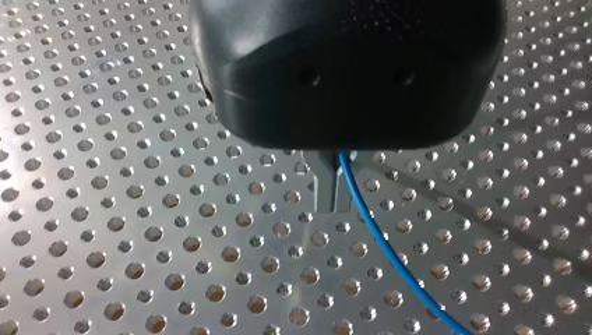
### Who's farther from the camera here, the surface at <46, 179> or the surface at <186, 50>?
The surface at <186, 50>

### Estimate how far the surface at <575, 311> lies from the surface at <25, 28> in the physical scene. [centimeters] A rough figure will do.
37 cm

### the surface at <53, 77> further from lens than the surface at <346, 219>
Yep

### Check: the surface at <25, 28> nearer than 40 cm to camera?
Yep

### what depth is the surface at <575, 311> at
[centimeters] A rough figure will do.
20 cm

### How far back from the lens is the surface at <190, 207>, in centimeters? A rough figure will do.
22 cm

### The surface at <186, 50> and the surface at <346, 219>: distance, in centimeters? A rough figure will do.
16 cm

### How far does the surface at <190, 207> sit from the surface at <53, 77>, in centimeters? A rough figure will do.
13 cm

